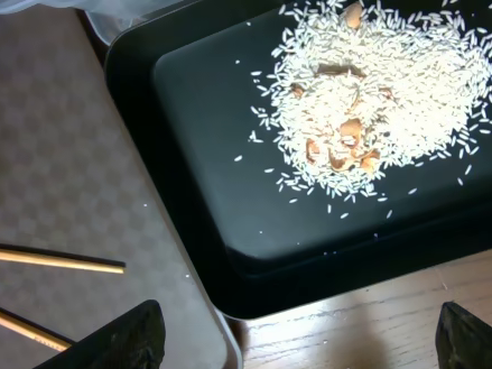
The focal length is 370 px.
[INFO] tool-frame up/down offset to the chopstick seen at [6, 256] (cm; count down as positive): 8
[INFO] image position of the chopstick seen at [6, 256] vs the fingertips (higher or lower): higher
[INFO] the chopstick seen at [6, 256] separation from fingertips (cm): 29
